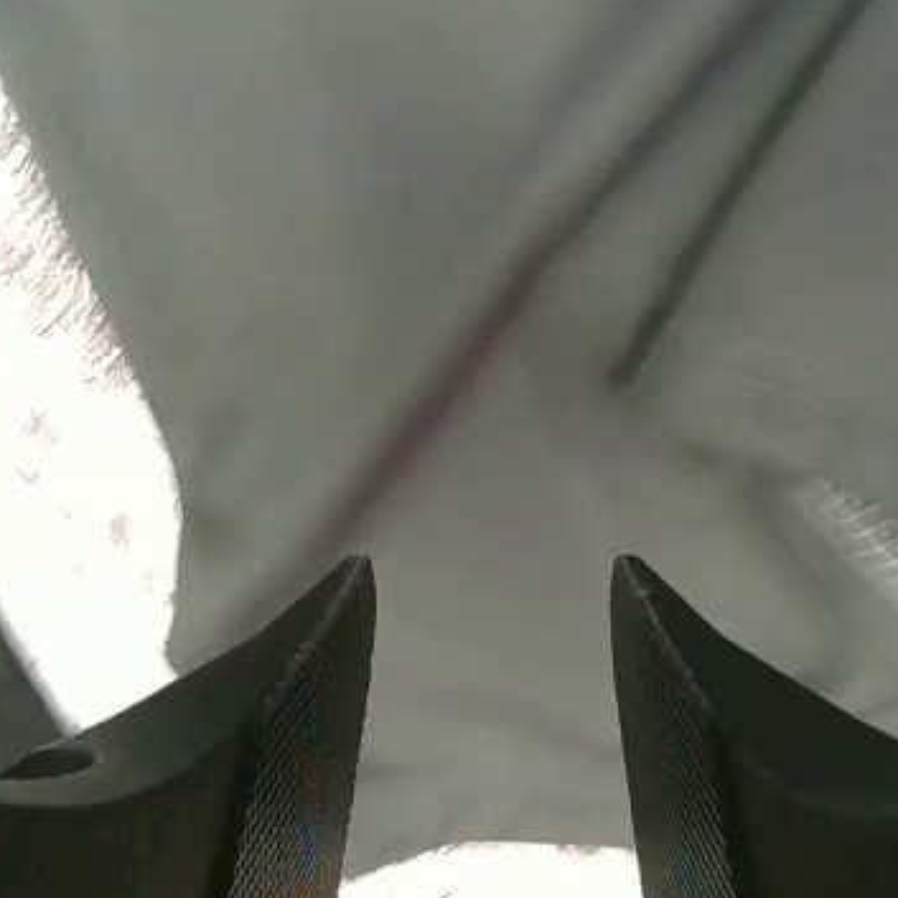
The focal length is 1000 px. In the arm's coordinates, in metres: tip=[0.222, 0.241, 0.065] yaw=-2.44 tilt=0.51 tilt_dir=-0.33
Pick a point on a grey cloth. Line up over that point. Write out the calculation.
Grey cloth: at (545, 194)
Going straight down, the gripper lands at: (566, 438)
Offset right in the image ≈ -0.005 m
Offset up in the image ≈ 0.047 m
Image right, in the arm's axes = (cos(yaw), sin(yaw)) = (cos(-2.44), sin(-2.44)) = (-0.764, -0.645)
Image up, in the arm's axes = (-sin(yaw), cos(yaw)) = (0.645, -0.764)
Move = offset right * image right + offset up * image up = -0.005 * (-0.764, -0.645) + 0.047 * (0.645, -0.764) = (0.034, -0.033) m
Goal = tip + move = (0.222, 0.241) + (0.034, -0.033) = (0.256, 0.208) m
Distance to move = sqrt(0.034^2 + (-0.033)^2) = 0.047 m
Lined up already (within 0.02 m)? 0.047 >= 0.02, so no
